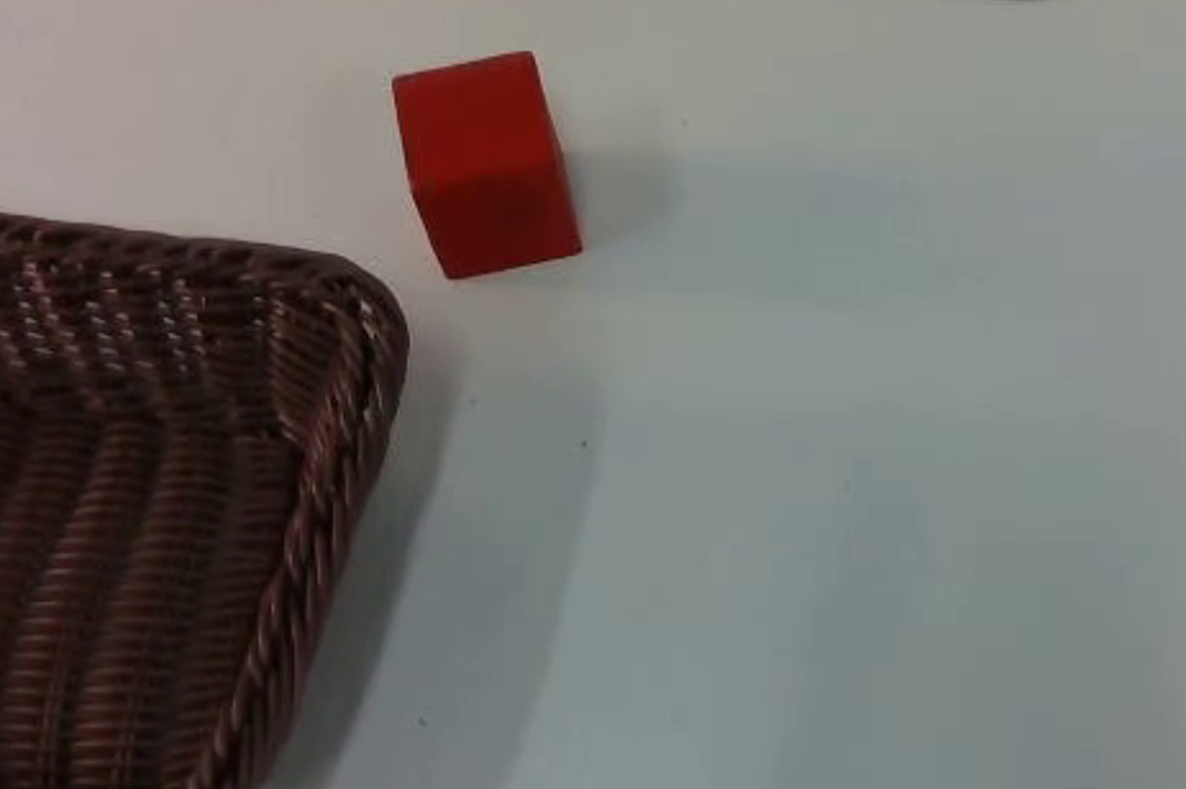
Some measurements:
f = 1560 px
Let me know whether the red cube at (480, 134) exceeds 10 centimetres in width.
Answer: nope
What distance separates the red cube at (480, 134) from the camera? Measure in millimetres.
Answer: 514 millimetres
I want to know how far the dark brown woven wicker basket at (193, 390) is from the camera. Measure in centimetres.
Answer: 50.1 centimetres
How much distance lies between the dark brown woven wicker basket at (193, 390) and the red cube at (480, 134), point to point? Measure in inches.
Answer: 4.9 inches
